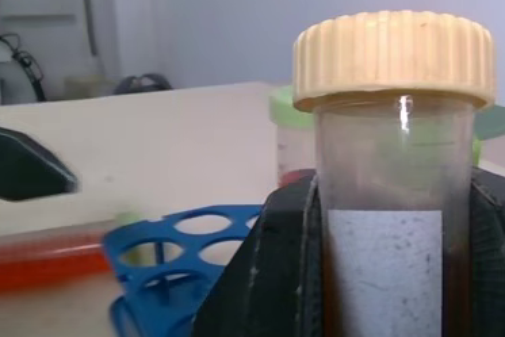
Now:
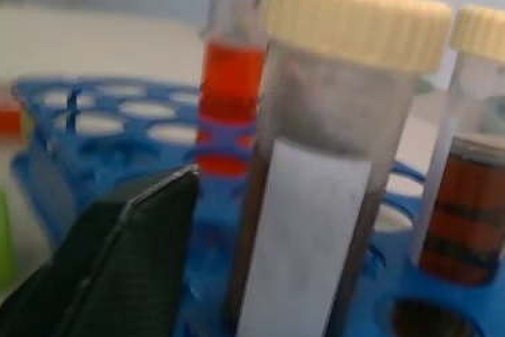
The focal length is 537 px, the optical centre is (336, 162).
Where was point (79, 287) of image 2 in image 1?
on the gripper
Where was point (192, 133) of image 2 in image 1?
hidden
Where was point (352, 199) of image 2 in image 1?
moved
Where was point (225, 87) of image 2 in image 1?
hidden
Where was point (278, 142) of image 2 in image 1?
moved
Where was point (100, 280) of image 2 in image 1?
on the gripper
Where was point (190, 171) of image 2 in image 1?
on the gripper
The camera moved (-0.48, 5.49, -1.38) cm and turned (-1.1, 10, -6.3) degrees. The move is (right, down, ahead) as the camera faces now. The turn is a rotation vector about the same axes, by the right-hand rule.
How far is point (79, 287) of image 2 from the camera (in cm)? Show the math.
In image 1: it moves with the camera, so can't triangulate
Estimated depth ≈ 5.8 cm
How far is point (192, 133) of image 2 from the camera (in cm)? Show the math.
In image 1: hidden, so can't triangulate
Estimated depth ≈ 24.0 cm
